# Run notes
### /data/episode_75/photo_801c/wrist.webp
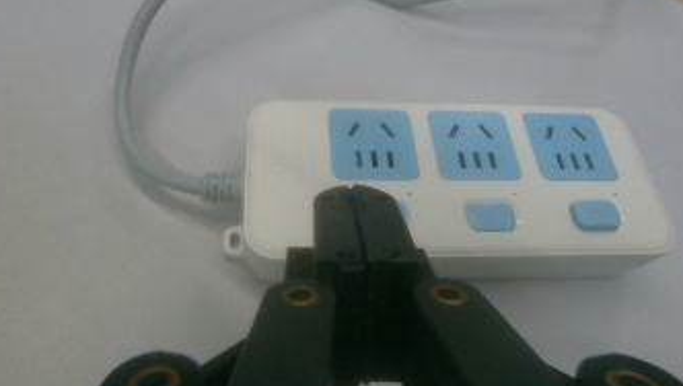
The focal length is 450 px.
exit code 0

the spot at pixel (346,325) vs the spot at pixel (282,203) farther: The spot at pixel (282,203).
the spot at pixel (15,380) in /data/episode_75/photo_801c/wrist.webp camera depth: 14.8 cm.
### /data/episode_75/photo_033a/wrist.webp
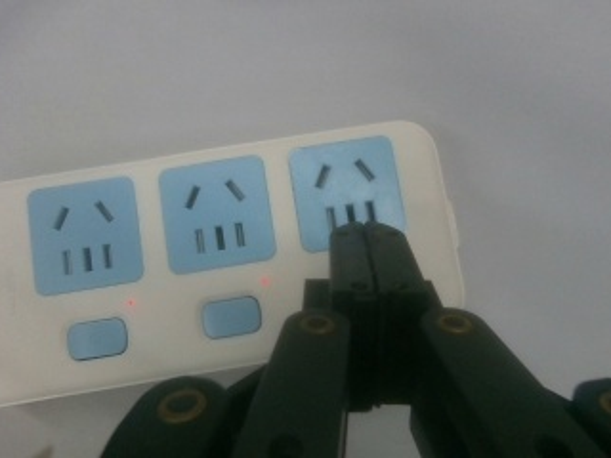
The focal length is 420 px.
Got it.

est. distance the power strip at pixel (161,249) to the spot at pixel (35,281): 4.0 cm.
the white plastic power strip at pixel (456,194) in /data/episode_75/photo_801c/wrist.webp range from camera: 17.4 cm.
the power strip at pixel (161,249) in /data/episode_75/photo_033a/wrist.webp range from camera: 13.2 cm.
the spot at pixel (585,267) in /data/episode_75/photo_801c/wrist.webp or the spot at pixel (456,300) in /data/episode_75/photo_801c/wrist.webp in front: The spot at pixel (456,300) in /data/episode_75/photo_801c/wrist.webp.
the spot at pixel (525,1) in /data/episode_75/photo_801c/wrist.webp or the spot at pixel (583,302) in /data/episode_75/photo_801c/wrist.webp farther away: The spot at pixel (525,1) in /data/episode_75/photo_801c/wrist.webp.
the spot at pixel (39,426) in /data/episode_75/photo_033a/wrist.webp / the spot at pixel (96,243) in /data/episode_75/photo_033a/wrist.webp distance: 7.9 cm.
